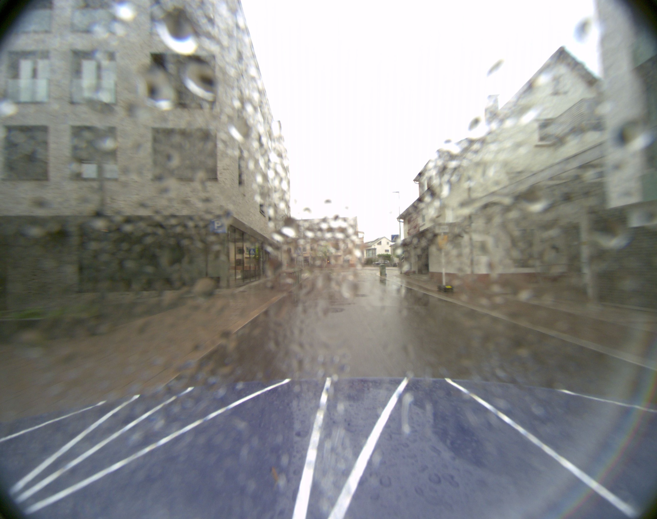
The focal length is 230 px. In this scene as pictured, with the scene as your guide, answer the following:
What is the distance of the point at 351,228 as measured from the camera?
2176 inches

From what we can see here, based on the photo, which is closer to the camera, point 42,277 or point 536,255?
point 536,255

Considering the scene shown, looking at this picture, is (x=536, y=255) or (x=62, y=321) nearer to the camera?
(x=62, y=321)

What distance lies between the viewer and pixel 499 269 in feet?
34.2

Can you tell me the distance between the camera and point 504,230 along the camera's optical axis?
10.4 m

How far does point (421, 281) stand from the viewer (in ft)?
51.1

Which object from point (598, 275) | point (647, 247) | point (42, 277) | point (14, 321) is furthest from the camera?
point (42, 277)

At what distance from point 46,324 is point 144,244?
16.8 meters

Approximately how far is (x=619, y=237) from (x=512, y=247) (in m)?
3.07

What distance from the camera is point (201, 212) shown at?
400 inches

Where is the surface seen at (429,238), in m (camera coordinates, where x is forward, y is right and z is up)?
(15.06, 6.49, 1.51)

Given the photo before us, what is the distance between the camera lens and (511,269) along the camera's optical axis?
10403 millimetres

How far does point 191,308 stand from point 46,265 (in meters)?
9.96

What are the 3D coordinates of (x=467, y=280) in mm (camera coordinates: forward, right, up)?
(10560, 6318, -853)

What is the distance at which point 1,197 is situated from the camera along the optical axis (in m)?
9.67

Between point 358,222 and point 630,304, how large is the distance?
53052mm

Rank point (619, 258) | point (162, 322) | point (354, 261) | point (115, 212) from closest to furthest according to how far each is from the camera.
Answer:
1. point (162, 322)
2. point (619, 258)
3. point (115, 212)
4. point (354, 261)

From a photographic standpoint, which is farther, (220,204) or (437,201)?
(437,201)

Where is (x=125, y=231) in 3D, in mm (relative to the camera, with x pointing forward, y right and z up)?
(13336, -11830, 1781)

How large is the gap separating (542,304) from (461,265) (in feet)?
11.3

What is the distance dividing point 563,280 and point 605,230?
260cm

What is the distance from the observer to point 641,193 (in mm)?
4804

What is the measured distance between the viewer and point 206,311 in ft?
26.1
